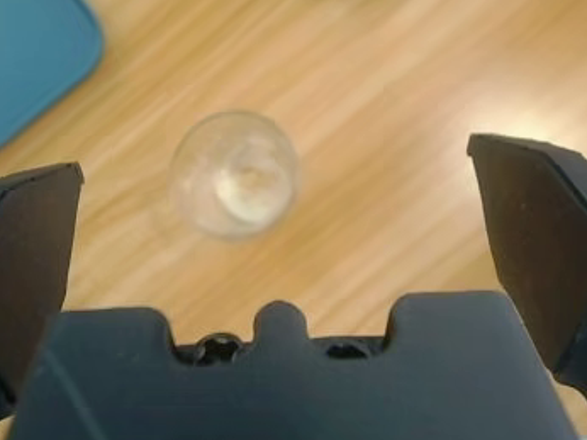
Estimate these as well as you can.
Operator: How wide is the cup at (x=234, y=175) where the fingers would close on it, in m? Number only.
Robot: 0.091
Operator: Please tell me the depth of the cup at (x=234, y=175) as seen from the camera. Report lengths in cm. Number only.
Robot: 35.7
